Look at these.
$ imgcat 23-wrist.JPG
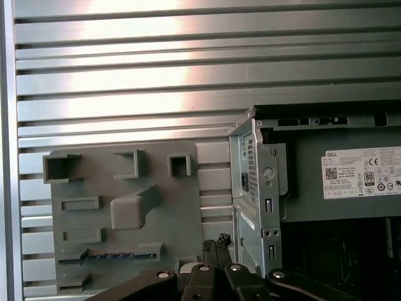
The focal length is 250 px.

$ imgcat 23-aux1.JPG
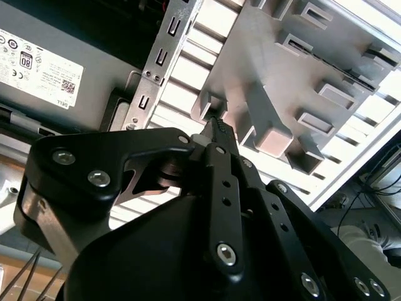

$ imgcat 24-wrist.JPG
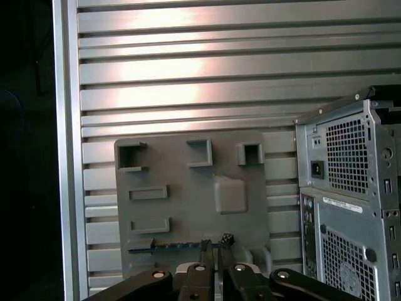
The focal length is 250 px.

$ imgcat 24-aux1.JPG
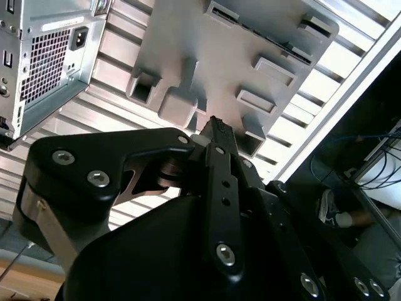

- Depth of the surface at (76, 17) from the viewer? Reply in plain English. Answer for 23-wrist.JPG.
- The surface at (76, 17) is at a depth of 14.9 inches.
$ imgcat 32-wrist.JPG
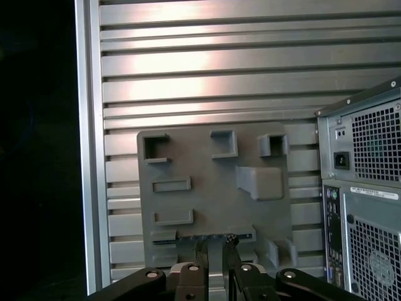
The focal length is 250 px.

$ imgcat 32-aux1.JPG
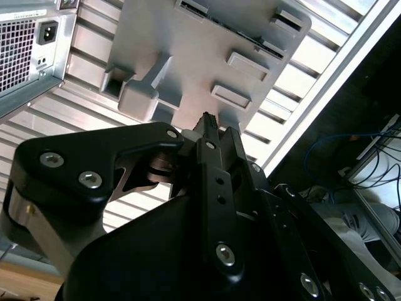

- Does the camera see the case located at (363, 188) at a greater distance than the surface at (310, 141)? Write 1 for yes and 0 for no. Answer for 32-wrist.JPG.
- 0
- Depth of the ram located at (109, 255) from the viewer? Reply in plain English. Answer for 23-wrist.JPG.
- The camera depth at the ram located at (109, 255) is 13.9 inches.
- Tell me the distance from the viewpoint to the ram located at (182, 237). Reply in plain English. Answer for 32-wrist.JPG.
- The distance between the camera and the ram located at (182, 237) comes out to 13.8 inches.
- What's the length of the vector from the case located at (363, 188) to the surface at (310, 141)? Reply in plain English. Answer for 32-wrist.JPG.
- A string stretched from the case located at (363, 188) to the surface at (310, 141) would measure 4.7 inches.
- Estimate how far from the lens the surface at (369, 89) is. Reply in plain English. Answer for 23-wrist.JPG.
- The surface at (369, 89) lies at roughly 14.9 inches from the camera.
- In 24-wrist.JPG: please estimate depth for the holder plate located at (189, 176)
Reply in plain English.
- The camera is separated from the holder plate located at (189, 176) by 14.3 inches.
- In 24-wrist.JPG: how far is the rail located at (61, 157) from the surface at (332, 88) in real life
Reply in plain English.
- The segment joining the surface at (332, 88) and the rail located at (61, 157) has a length of 16.6 inches.
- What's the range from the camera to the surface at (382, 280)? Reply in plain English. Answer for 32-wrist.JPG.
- The camera sees the surface at (382, 280) at a depth of 9.9 inches.
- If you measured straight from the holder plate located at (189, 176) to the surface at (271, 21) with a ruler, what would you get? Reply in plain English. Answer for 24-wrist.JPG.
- The holder plate located at (189, 176) and the surface at (271, 21) sit about 10.5 inches from each other.
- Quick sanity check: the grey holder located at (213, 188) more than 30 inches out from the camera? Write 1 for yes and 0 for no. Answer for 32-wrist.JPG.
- 0
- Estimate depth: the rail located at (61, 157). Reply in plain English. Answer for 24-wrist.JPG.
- The image puts the rail located at (61, 157) at a depth of 14.5 inches.
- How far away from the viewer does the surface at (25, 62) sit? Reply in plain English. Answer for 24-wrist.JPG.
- Measured from the camera, the surface at (25, 62) is 46.3 inches away.
